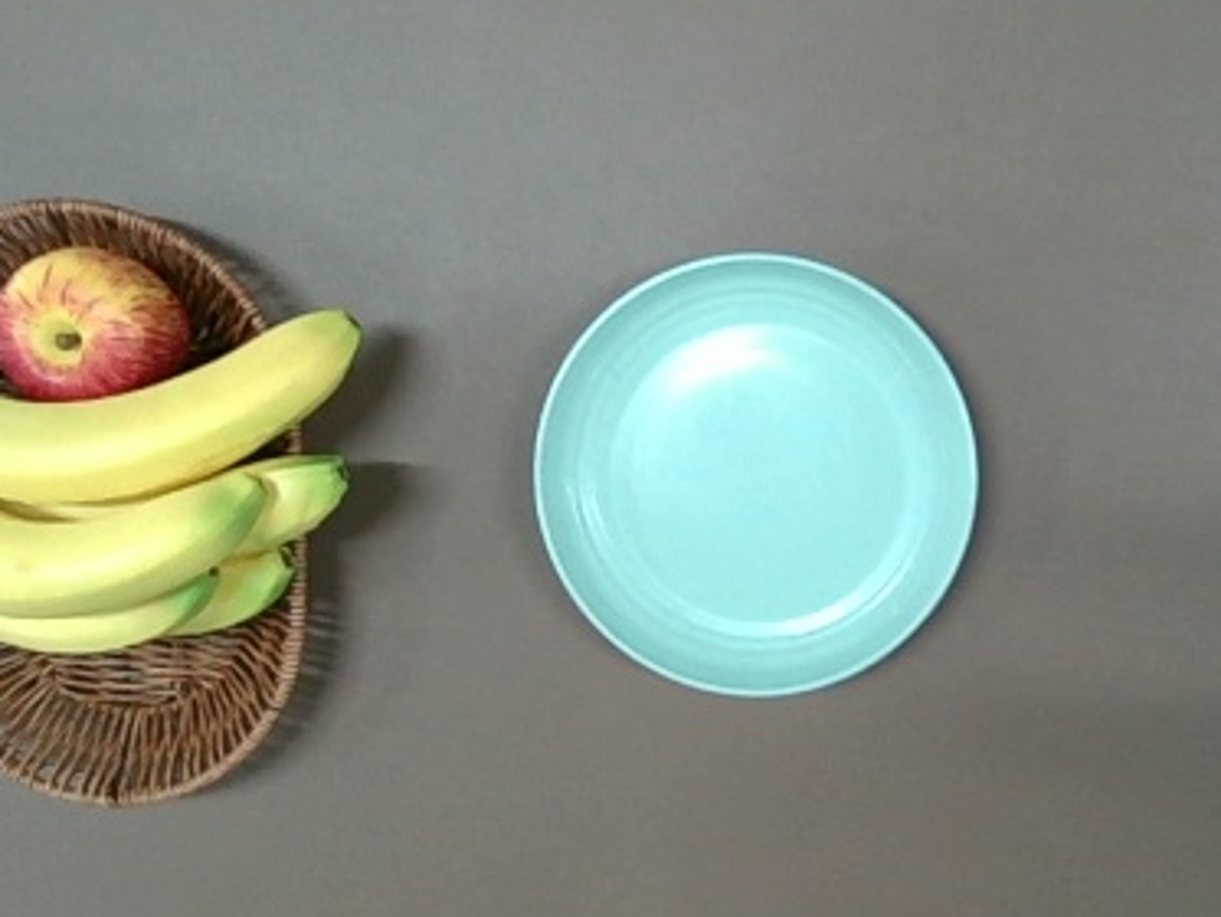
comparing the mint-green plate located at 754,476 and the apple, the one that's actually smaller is the apple.
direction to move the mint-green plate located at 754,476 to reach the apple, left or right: left
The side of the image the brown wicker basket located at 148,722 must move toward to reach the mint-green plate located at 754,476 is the right.
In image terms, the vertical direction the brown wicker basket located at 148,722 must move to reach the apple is up.
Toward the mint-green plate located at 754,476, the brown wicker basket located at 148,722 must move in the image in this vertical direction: up.
